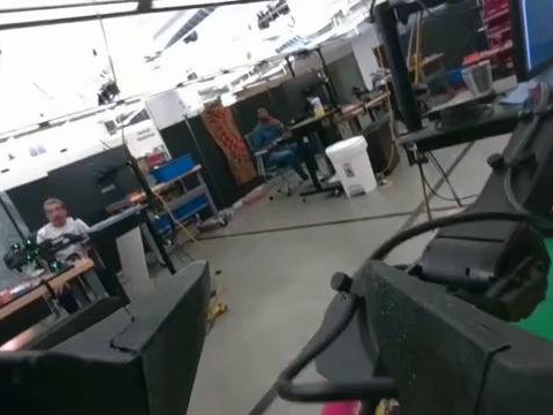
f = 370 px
what depth is the surface at (x=181, y=55) at
Answer:
5.47 metres.
Let me know the depth of the surface at (x=485, y=327).
Answer:
0.07 metres.
Less than 10 metres between the lens and the surface at (x=194, y=242)? Reply YES or NO.
Answer:
YES.
I want to know how far the surface at (x=356, y=306) is from the camera.
Answer:
0.24 metres.
How far into the scene is the surface at (x=245, y=276), counting from the camera?
Answer:
3.41 metres.
If I drew a straight line from the surface at (x=245, y=276) to the surface at (x=181, y=55), how long would it be?
Answer:
3.71 metres.
Depth of the surface at (x=136, y=273) from the viewer?
Answer:
3.54 metres.
Roughly how far is the surface at (x=136, y=273) from the surface at (x=194, y=242) in the actual scene?
Answer:
1.72 metres.
